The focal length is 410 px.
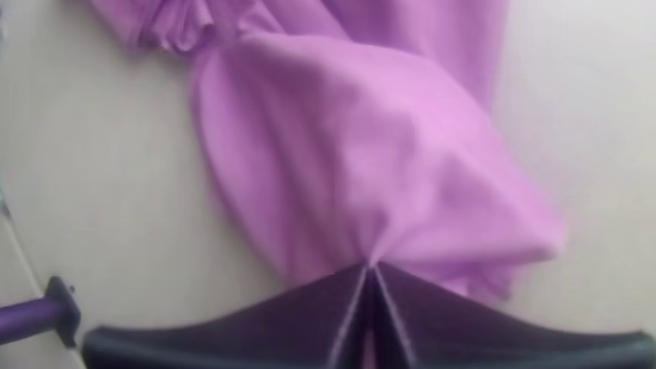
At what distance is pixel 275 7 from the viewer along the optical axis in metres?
0.160

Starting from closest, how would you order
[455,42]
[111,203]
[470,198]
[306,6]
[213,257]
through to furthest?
[470,198] < [455,42] < [306,6] < [213,257] < [111,203]

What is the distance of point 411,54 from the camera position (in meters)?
0.130

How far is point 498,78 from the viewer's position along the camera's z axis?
163 mm

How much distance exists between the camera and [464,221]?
0.102 metres

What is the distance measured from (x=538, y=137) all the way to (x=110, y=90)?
0.864ft

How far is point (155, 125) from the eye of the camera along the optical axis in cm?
23.5

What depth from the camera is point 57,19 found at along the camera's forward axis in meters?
0.287

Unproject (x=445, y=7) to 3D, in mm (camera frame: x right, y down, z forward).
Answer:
(39, -60, 127)

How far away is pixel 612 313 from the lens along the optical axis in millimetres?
146

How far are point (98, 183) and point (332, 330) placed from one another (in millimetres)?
257

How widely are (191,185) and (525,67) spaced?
18.3cm

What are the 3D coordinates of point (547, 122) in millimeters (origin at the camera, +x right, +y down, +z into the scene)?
(93, -26, 156)

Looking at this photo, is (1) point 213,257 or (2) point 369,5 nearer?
(2) point 369,5

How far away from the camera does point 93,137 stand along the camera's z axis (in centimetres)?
26.0

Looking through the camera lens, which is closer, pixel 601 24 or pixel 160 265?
pixel 601 24

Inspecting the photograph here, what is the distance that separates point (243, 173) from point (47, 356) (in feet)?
1.101

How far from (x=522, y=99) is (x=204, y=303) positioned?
19.9cm

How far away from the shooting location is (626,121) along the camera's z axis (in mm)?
142

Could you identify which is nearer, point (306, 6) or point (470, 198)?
point (470, 198)

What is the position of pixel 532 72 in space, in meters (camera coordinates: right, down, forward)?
(0.088, -0.049, 0.157)

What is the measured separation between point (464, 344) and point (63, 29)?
0.371 metres

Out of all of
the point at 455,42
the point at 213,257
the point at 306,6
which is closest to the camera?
the point at 455,42
